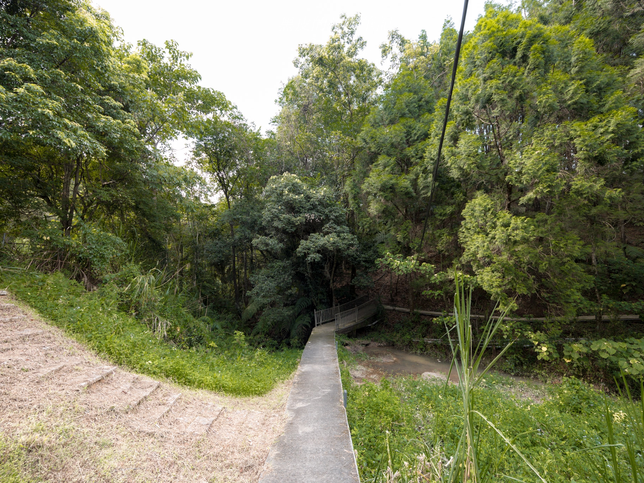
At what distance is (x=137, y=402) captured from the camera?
3657 mm

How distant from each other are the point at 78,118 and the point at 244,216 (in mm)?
6127

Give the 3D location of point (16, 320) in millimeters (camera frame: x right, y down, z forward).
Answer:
(-4347, 1132, 4380)

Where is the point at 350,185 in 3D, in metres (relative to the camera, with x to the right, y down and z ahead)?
(1.14, -2.18, 11.31)

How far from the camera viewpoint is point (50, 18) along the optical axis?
5.77 metres

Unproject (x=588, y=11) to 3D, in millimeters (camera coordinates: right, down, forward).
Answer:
(7891, -6815, 8182)

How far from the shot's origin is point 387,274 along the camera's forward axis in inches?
595

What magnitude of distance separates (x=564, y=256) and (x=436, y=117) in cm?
502

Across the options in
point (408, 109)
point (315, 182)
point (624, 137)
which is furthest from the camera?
point (315, 182)

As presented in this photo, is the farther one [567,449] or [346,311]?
[346,311]

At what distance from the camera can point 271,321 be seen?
32.1 ft

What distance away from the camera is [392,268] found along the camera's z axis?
891cm

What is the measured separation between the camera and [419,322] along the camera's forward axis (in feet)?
36.6

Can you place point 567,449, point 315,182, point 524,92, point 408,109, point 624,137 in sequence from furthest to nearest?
point 315,182, point 408,109, point 524,92, point 624,137, point 567,449

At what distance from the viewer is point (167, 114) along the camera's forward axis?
8785mm

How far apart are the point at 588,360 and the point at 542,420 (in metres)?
4.01

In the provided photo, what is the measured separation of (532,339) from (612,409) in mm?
2237

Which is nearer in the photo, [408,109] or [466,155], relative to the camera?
[466,155]

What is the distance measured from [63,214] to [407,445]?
797 cm

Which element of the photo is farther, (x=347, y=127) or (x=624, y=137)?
(x=347, y=127)

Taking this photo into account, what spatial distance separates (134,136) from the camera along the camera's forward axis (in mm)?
6946

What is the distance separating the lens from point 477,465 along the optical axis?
983 millimetres

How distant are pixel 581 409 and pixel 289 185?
30.0 ft
